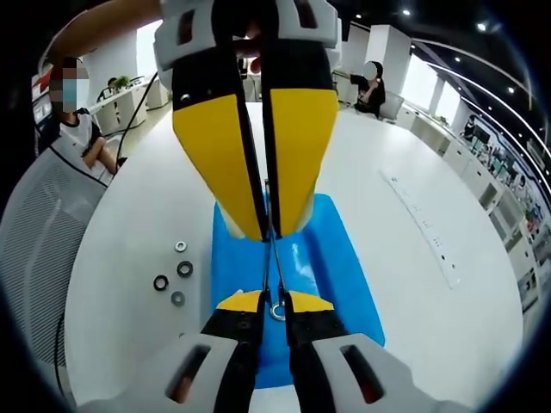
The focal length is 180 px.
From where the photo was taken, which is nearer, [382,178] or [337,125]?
[382,178]

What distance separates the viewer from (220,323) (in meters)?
0.066

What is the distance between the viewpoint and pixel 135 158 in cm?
30.2

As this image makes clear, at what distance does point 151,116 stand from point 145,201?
3.663 meters

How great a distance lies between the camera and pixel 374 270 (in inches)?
7.62

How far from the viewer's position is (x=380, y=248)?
21.7 centimetres

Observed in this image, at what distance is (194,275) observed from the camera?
16.8 cm

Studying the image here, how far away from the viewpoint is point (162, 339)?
0.373 ft

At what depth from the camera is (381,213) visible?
263 mm

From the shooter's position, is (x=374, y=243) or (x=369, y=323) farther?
(x=374, y=243)

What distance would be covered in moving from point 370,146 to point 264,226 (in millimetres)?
499

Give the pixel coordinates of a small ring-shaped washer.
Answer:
[276,312]

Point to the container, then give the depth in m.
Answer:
(337, 267), 0.166 m

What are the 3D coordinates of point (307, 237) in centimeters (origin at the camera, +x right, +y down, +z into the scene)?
(3.6, 3.3, 21.3)

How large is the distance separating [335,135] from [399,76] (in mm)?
4145

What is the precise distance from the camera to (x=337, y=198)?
0.899 feet

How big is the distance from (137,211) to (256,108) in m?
0.495

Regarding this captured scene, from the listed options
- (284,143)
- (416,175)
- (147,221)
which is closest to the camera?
(284,143)

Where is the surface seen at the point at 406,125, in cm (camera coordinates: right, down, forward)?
(200.0, -131.8, 207.0)
